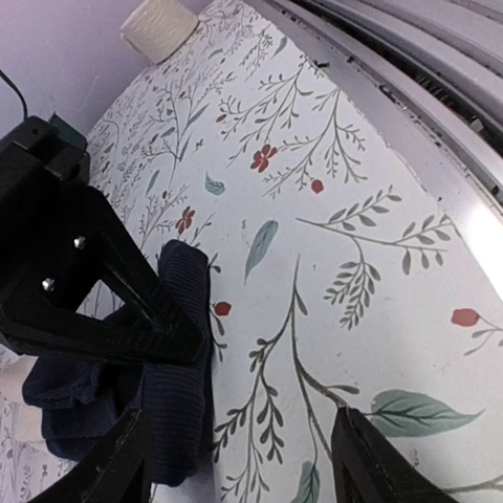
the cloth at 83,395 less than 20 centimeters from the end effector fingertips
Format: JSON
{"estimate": true}
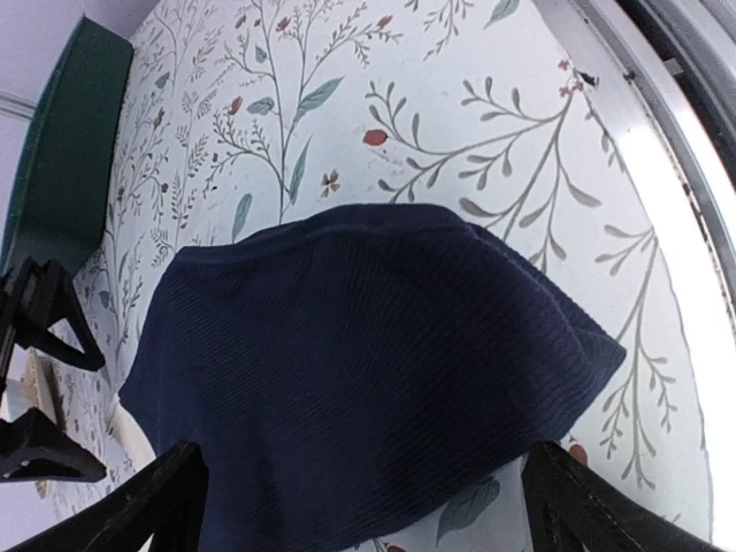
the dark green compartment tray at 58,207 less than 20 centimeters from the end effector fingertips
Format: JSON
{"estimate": false}
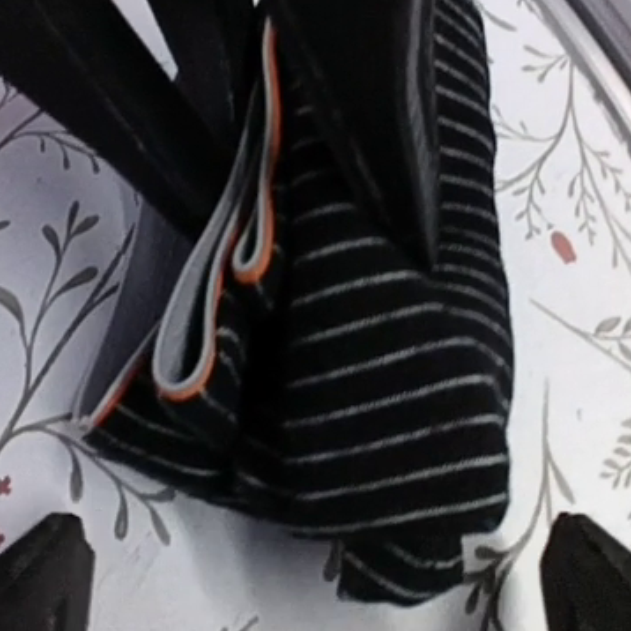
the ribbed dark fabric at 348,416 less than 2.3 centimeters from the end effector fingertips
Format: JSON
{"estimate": false}
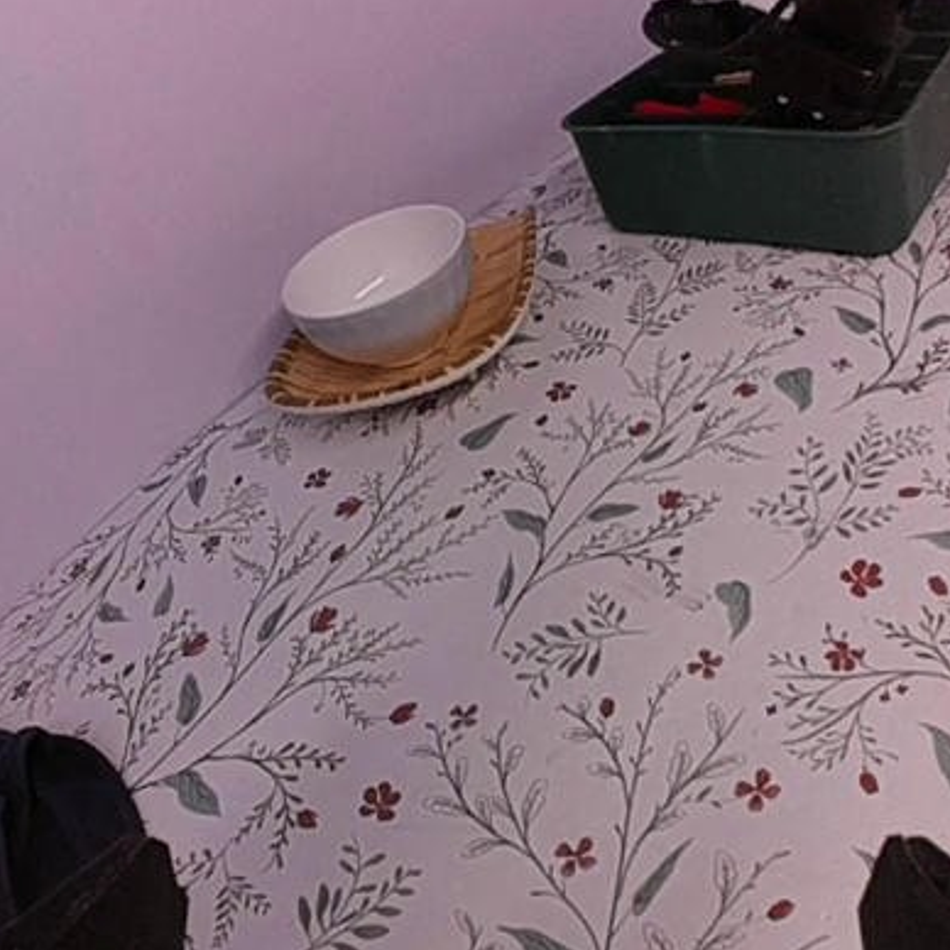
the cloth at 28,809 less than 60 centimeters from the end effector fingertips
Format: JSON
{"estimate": true}
